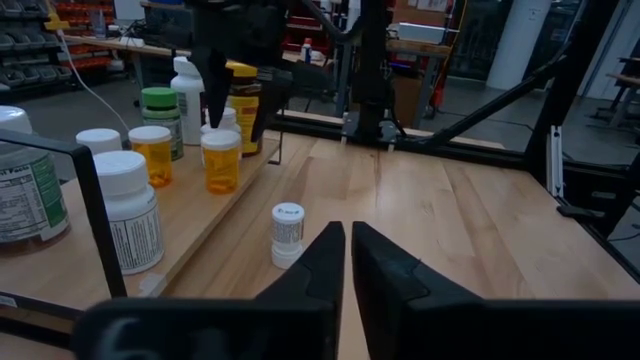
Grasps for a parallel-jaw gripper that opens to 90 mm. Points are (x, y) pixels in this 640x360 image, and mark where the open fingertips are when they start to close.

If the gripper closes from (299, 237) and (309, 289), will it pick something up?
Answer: No

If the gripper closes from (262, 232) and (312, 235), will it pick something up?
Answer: Yes

